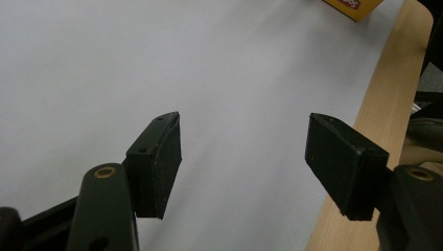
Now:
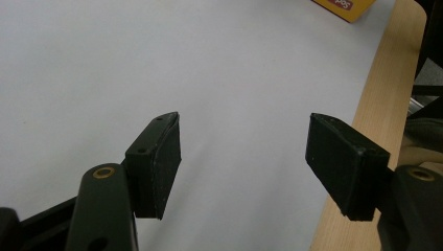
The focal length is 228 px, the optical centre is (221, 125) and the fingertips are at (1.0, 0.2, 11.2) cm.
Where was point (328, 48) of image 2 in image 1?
[334, 46]
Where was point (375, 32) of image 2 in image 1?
[381, 32]
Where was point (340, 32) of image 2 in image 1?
[346, 31]
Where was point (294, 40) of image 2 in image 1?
[301, 37]
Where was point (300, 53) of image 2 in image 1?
[306, 50]
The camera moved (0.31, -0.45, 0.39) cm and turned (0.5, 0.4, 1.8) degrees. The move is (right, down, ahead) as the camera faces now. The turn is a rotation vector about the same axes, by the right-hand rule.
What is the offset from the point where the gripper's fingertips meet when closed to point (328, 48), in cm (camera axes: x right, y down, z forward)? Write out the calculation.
In image 1: (334, 46)
Lens distortion: small
With the camera's turn undone = (334, 46) rotated by (-0.5, -0.4, -1.8) degrees = (329, 45)
Shift in y = 45 − 48 = -3 px, too small to triangulate
Depth ≈ 24.4 cm
Right of the camera ≈ 11.6 cm
Down from the camera ≈ -8.3 cm
From the fingertips = (right, down, depth) − fingertips = (11.6, -8.3, 24.4) − (1.0, 0.2, 11.2) = (10.6, -8.5, 13.2) cm
Would the fingertips close on that exact spot? no
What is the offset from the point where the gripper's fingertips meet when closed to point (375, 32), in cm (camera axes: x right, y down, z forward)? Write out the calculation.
In image 1: (381, 32)
Lens distortion: small
With the camera's turn undone = (381, 32) rotated by (-0.5, -0.4, -1.8) degrees = (375, 30)
Shift in y = 30 − 32 = -2 px, too small to triangulate
Depth ≈ 27.4 cm
Right of the camera ≈ 18.8 cm
Down from the camera ≈ -11.3 cm
From the fingertips = (right, down, depth) − fingertips = (18.8, -11.3, 27.4) − (1.0, 0.2, 11.2) = (17.8, -11.5, 16.2) cm
Would the fingertips close on that exact spot? no
